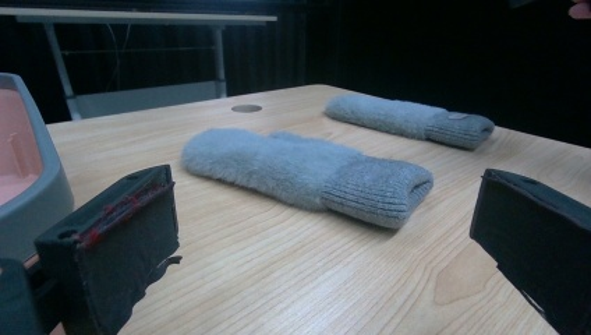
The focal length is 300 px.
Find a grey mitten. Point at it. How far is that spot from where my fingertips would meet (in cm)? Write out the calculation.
Where the fingertips would meet: pixel (323, 185), depth ≈ 11.2 cm
Grey mitten: pixel (314, 173), depth ≈ 23.4 cm
Ahead = object depth − fingertip depth = 23.4 − 11.2 = 12.2 cm
Right of the fingertips ≈ 0.5 cm
Down from the fingertips ≈ -0.1 cm
Distance = √(ahead² + right² + down²) = √(12.2² + 0.5² + (-0.1)²) = 12.2 cm
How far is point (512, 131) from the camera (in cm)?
42.3
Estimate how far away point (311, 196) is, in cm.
22.8
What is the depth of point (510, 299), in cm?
16.2
